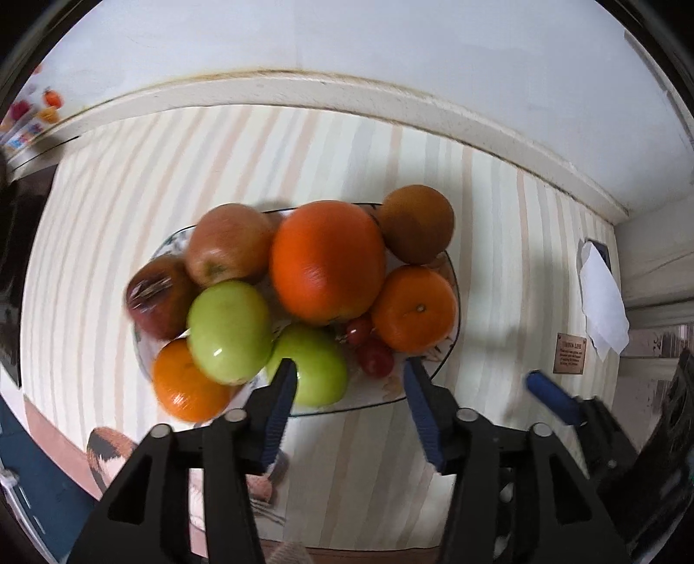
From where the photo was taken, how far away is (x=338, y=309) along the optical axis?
0.507 feet

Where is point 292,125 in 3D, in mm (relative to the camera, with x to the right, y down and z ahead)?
(-60, -180, 239)

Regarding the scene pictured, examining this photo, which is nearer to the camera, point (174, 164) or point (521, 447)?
point (521, 447)

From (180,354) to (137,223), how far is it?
17.2 centimetres

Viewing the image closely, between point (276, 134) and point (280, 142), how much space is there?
1.4 centimetres

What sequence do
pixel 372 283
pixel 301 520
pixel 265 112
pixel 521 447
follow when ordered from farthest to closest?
1. pixel 265 112
2. pixel 301 520
3. pixel 372 283
4. pixel 521 447

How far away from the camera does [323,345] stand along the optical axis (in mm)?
165

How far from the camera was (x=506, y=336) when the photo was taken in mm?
232

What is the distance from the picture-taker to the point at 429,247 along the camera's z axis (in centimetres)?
16.1

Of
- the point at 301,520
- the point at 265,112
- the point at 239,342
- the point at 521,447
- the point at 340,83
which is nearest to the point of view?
the point at 521,447

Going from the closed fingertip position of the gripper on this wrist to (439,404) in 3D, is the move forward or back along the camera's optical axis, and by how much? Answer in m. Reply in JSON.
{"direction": "back", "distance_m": 0.047}

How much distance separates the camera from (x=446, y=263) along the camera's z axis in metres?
0.203

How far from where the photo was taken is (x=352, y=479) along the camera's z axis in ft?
0.652

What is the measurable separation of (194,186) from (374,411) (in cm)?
27.5

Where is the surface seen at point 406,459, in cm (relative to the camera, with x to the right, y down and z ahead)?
(5.2, 15.1, 20.6)

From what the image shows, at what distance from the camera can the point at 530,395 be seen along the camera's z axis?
0.742 feet

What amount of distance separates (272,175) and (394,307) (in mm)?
171

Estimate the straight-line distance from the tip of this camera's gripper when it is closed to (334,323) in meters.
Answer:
0.050

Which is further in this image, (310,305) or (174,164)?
(174,164)

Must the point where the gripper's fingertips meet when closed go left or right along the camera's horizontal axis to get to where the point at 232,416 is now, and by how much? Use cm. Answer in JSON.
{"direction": "left", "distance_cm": 3.7}

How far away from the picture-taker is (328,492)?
0.638ft

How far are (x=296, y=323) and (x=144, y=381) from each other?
6.93 inches

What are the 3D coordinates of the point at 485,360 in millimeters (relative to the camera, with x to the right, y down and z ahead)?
(131, 63, 226)

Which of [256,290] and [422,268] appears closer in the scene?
[256,290]

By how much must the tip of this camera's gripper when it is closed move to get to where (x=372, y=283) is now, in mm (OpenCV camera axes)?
(15, -41, 29)

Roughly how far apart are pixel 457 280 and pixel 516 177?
0.173m

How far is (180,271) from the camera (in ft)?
0.499
